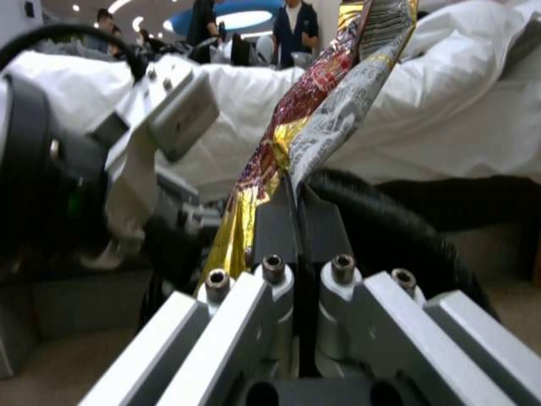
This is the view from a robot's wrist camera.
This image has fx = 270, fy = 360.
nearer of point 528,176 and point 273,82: Point 273,82
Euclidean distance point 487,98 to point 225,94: 29.1 inches
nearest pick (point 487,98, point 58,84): Point 58,84
